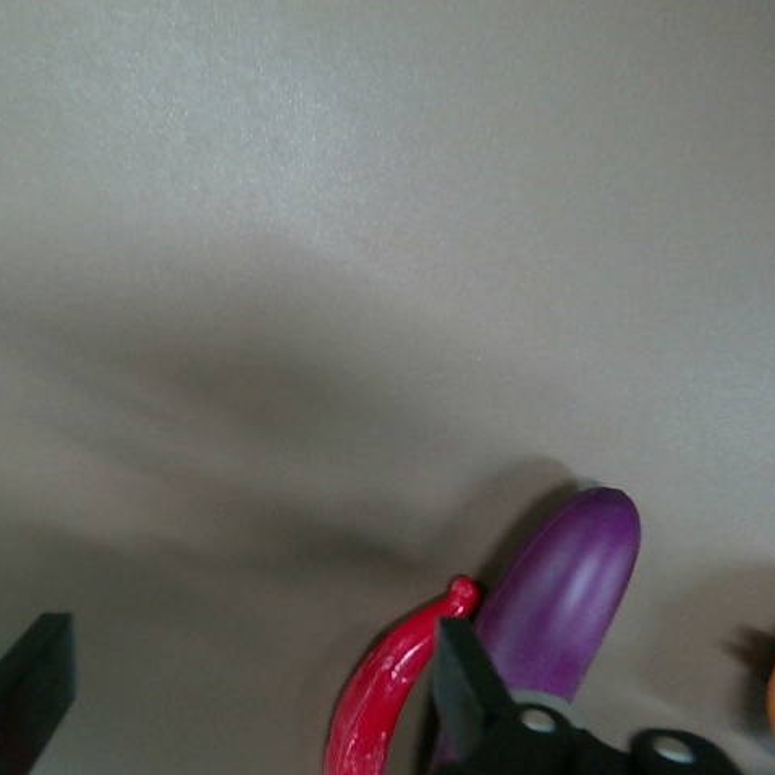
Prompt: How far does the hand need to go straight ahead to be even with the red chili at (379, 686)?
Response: 6cm.

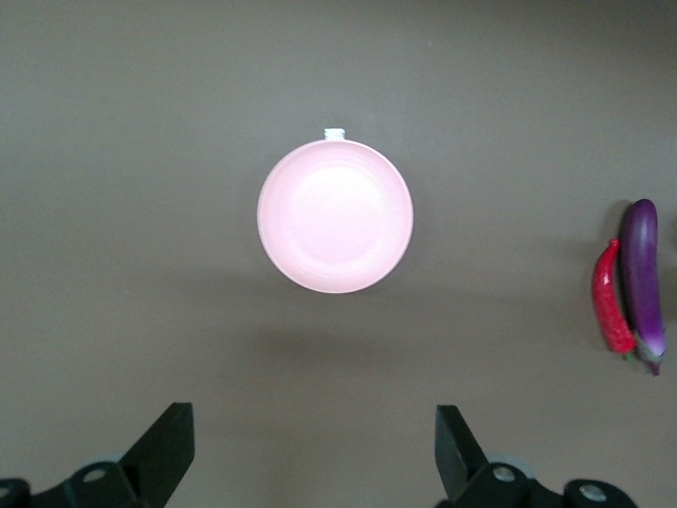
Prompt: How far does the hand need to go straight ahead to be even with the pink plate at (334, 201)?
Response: 39cm.

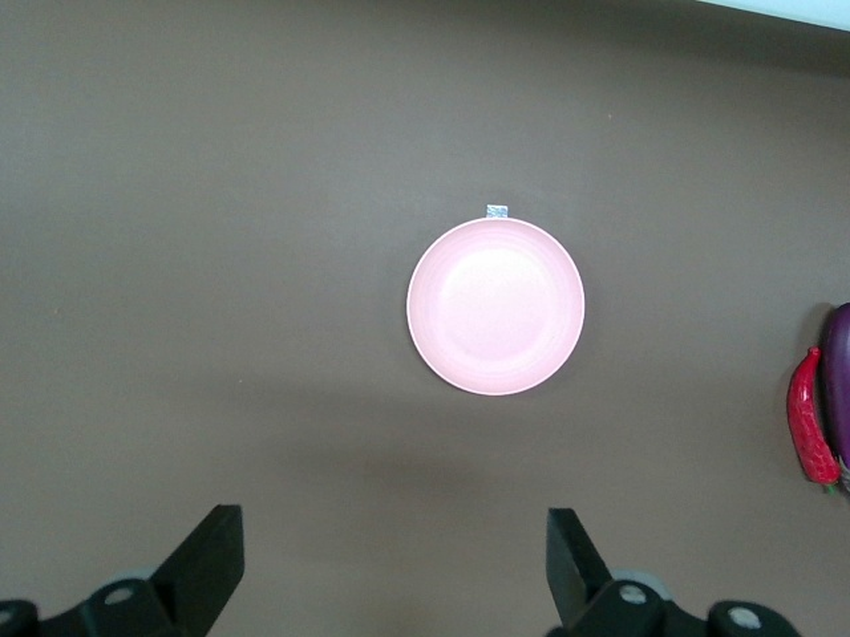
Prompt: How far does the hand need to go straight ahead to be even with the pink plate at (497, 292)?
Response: 43cm.

